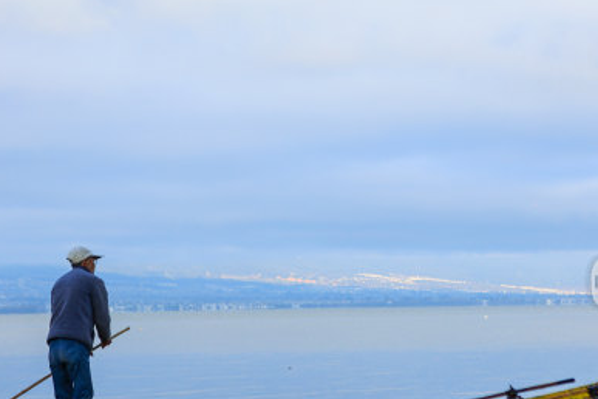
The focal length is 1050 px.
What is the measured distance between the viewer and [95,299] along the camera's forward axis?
13.4m

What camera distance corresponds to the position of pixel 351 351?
5784 centimetres

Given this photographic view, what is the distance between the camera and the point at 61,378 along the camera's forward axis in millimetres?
13269

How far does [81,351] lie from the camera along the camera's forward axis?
1315 cm
